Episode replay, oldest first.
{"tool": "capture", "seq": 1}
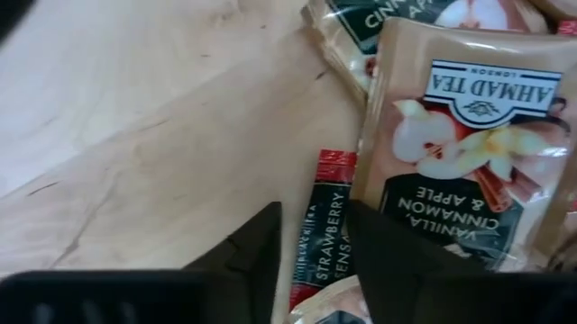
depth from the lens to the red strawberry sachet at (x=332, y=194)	4 inches.
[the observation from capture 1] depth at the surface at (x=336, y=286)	4 inches.
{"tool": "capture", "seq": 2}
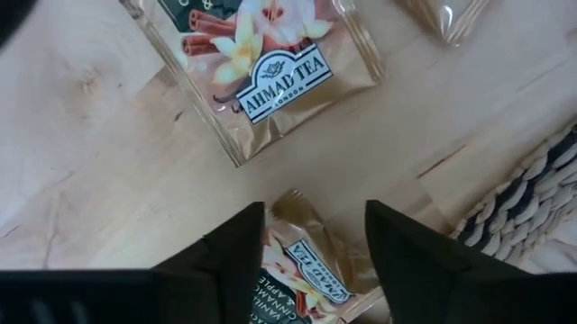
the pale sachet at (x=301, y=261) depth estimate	5 inches.
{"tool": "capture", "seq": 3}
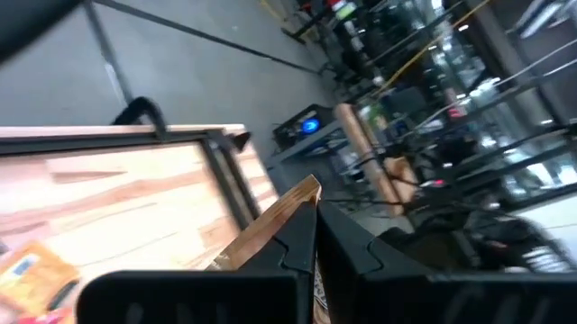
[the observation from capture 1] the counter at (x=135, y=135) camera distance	4 inches.
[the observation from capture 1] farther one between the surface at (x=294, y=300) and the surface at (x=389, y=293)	The surface at (x=294, y=300).
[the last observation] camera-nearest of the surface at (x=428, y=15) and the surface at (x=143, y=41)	The surface at (x=143, y=41).
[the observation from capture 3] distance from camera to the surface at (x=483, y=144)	126 inches.
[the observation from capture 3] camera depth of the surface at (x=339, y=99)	189 inches.
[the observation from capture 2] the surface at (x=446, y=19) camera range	4 inches.
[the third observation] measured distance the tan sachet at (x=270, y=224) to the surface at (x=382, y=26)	177 inches.
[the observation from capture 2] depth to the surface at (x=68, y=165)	5 inches.
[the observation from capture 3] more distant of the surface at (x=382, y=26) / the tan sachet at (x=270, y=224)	The surface at (x=382, y=26).
